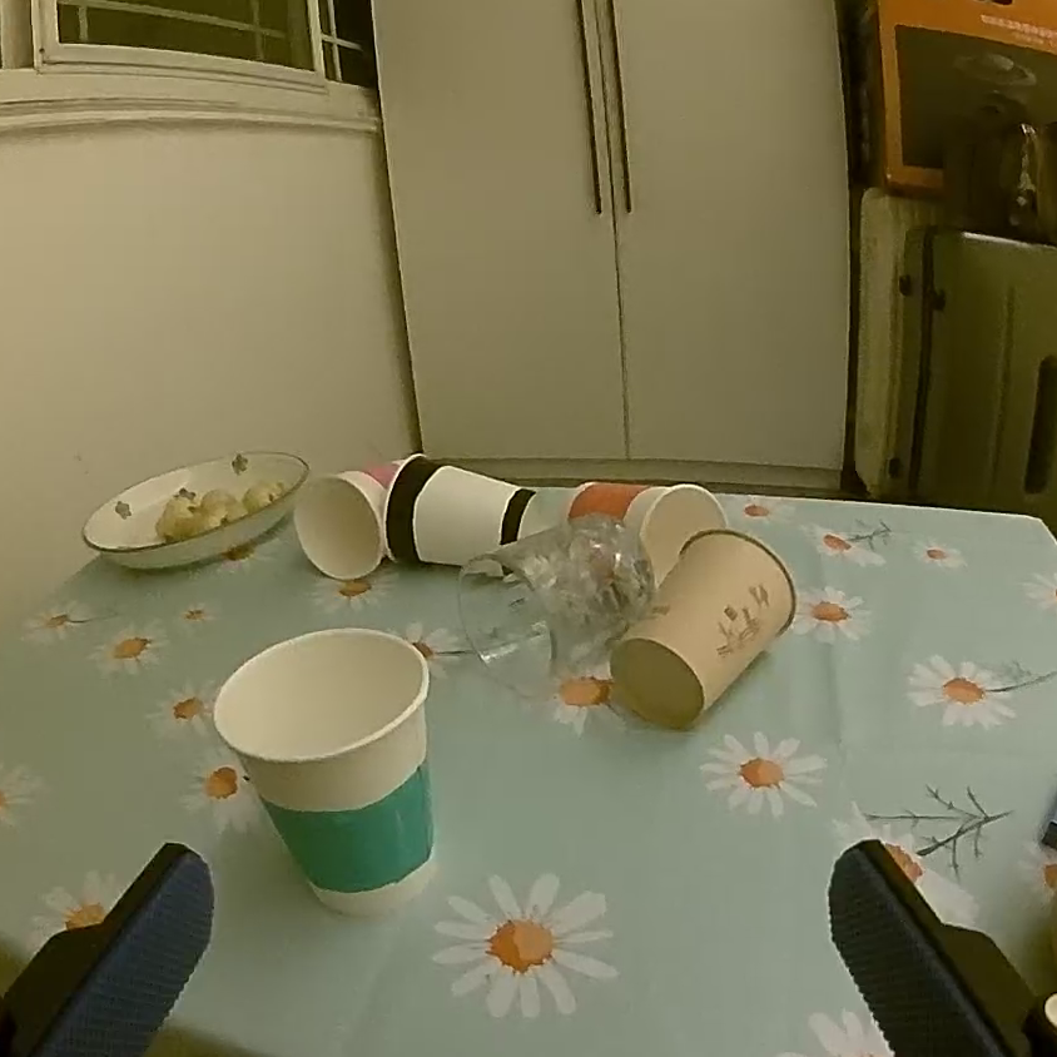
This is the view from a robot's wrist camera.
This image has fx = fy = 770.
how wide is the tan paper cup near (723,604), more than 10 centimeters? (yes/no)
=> No
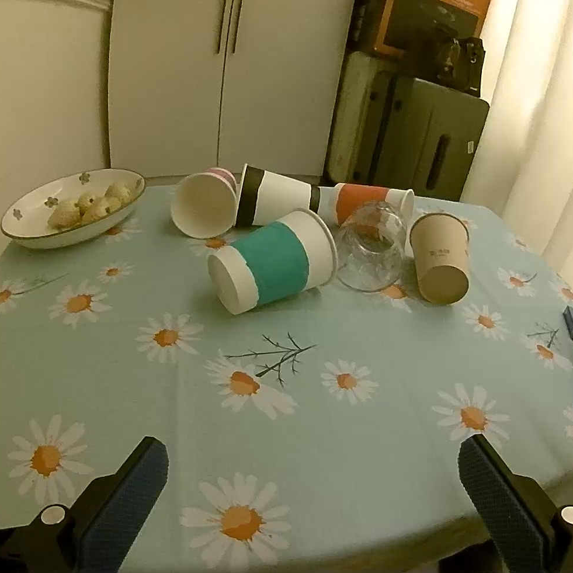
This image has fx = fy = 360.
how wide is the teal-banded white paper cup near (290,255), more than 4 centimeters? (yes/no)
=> Yes
